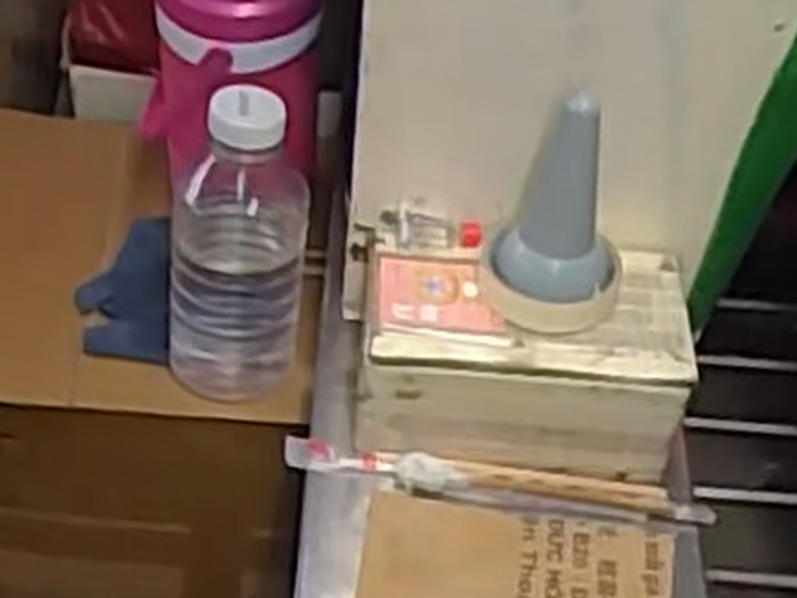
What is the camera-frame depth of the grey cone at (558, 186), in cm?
77.1
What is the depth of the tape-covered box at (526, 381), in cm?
83.7
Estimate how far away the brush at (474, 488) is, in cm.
82.0
